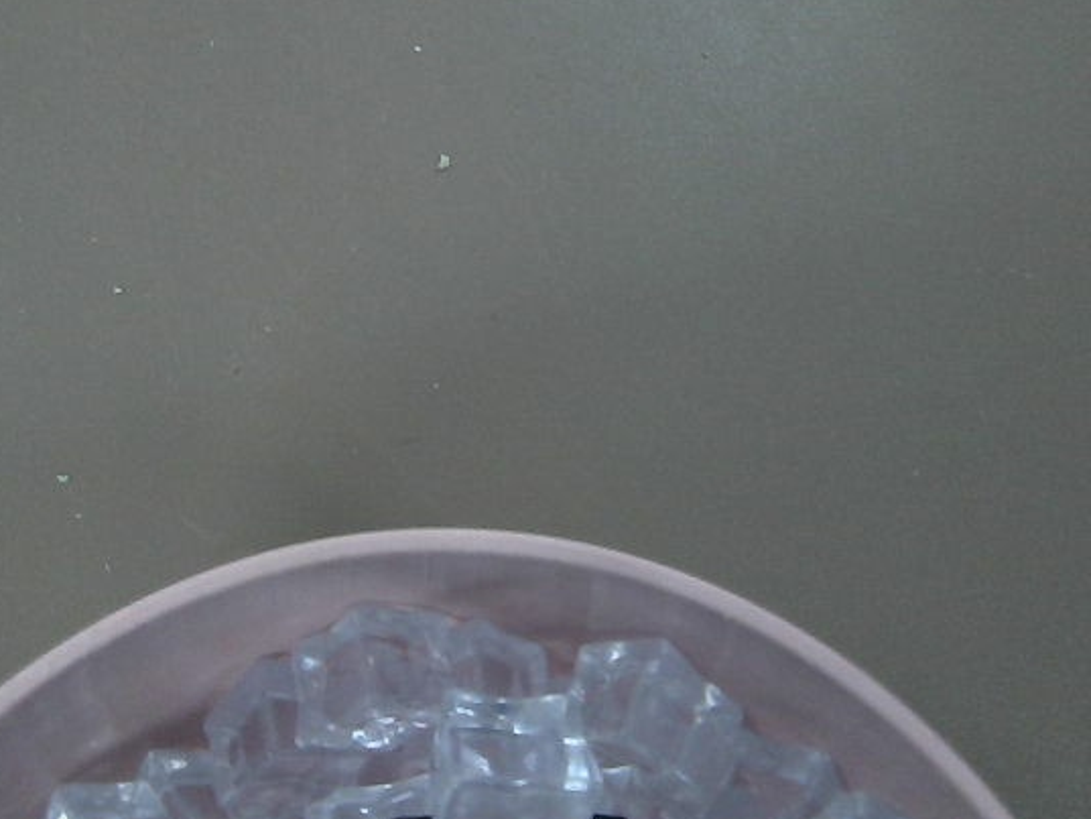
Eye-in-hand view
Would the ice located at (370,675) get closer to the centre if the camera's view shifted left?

yes

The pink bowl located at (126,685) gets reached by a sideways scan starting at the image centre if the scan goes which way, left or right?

left

